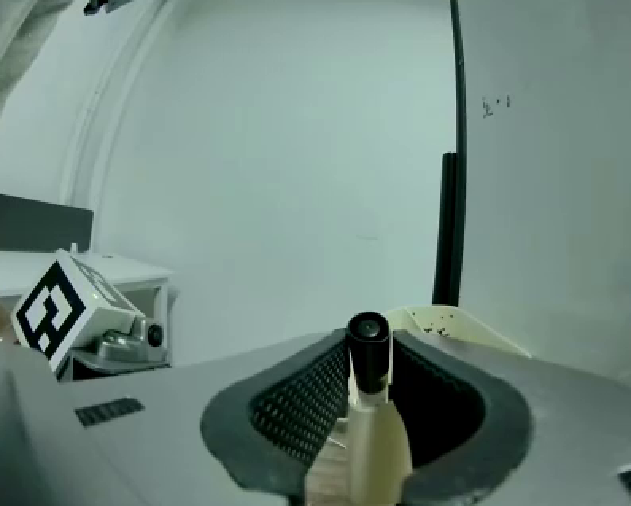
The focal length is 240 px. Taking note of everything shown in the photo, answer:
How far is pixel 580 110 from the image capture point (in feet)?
0.219

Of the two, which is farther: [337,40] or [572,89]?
[337,40]

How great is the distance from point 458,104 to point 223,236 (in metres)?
1.435

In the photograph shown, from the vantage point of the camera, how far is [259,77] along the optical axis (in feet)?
4.433

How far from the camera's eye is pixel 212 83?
55.84 inches

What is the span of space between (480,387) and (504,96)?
0.215 m

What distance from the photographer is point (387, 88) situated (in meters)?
1.207

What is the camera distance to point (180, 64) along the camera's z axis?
1.468m

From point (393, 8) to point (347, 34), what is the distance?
45.5cm

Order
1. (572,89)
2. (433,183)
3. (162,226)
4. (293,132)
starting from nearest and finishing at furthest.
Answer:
(572,89) → (433,183) → (293,132) → (162,226)

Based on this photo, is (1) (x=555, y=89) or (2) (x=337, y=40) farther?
(2) (x=337, y=40)

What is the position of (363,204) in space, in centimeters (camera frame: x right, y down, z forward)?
(26.0, -26.5, 128.4)

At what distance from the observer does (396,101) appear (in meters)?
1.203

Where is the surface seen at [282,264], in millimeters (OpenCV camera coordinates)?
(-189, 69, 1390)

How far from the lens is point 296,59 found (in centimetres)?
130.0

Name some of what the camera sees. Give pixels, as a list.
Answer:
- whiteboard marker (367,438)

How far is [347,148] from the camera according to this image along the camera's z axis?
127.8 cm

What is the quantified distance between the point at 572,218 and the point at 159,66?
2520 millimetres
